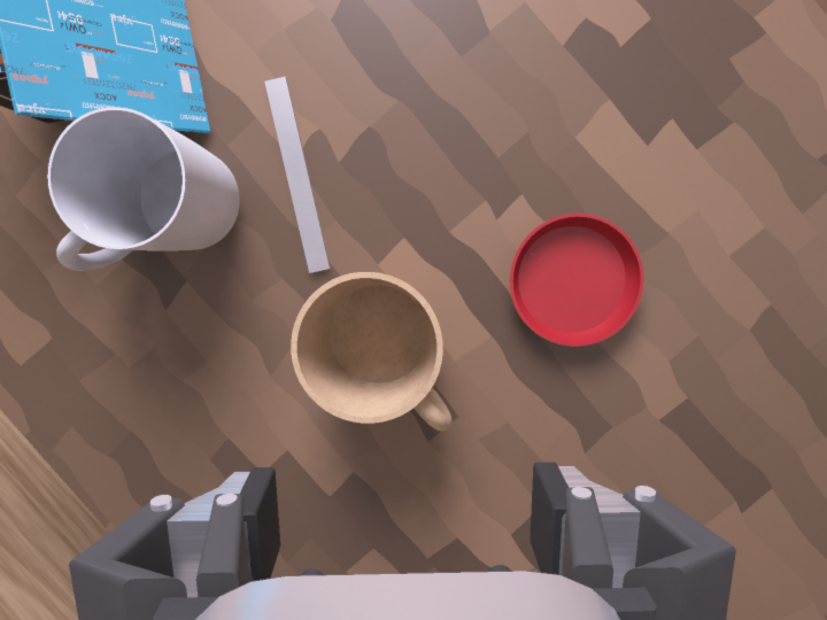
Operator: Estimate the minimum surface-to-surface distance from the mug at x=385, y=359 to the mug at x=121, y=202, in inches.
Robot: 3.0
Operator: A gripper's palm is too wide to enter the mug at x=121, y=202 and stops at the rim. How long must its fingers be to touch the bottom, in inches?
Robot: 3.4
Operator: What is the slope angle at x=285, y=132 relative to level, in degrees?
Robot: 0
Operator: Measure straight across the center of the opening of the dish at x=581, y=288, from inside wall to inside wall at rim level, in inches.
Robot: 3.1
